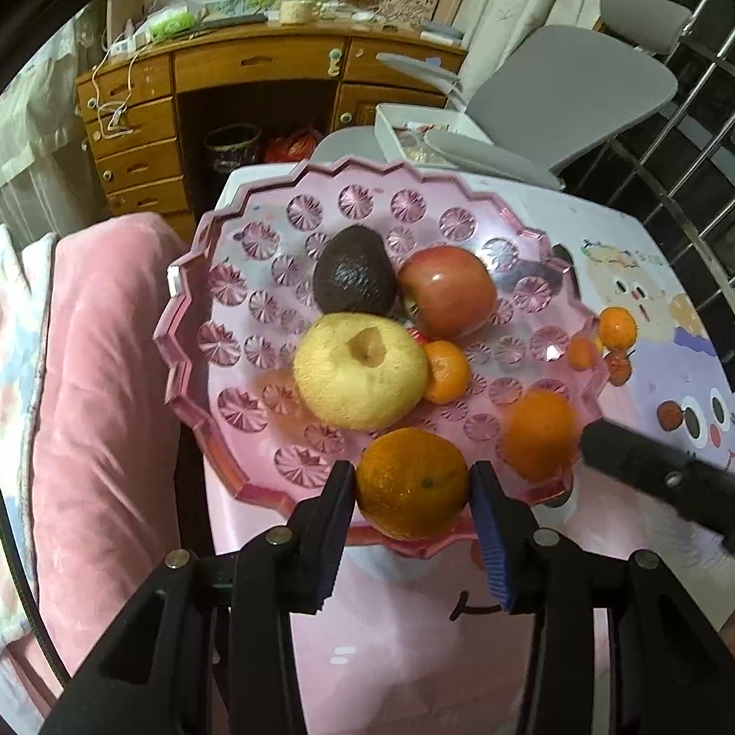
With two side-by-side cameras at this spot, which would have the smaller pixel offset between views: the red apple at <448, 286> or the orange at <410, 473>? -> The red apple.
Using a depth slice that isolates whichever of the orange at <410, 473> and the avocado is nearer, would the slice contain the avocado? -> No.
